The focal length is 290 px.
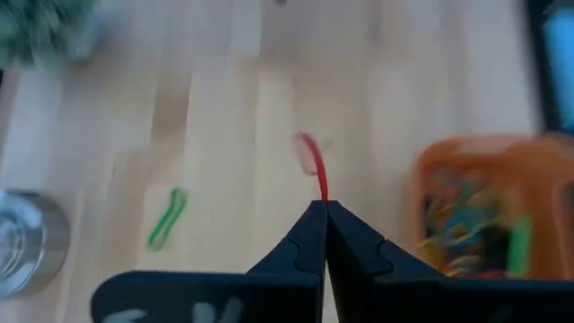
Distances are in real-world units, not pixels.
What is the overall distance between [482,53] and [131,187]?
46.3cm

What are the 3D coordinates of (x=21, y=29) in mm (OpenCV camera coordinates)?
(-284, -144, 305)

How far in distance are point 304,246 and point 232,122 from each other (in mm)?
314

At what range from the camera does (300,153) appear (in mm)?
348

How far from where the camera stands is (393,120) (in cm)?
34.4

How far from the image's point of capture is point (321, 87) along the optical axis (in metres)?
0.362

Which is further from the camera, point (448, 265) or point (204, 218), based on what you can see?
point (204, 218)

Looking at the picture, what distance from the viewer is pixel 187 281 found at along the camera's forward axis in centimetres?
3.5

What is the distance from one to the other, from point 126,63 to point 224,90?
6.02 inches

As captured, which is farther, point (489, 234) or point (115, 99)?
point (115, 99)

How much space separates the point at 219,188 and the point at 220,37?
207 millimetres

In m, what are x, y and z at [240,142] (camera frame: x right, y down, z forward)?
(-0.060, -0.028, 0.359)

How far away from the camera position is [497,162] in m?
0.305

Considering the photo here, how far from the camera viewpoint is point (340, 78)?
0.362 meters

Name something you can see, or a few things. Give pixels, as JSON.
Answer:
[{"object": "green rubber band", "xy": [168, 218]}, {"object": "red rubber band", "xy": [313, 161]}]

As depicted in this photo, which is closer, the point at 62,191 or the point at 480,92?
the point at 480,92

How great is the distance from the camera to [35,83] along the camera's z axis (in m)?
0.411

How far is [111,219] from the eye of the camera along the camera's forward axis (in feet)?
1.171
